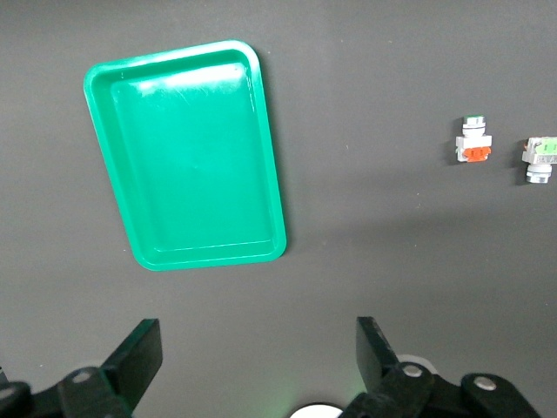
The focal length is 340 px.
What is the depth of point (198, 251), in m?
0.584
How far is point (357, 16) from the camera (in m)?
0.453
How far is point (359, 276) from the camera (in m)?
0.577
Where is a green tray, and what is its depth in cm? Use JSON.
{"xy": [180, 121], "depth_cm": 52.2}
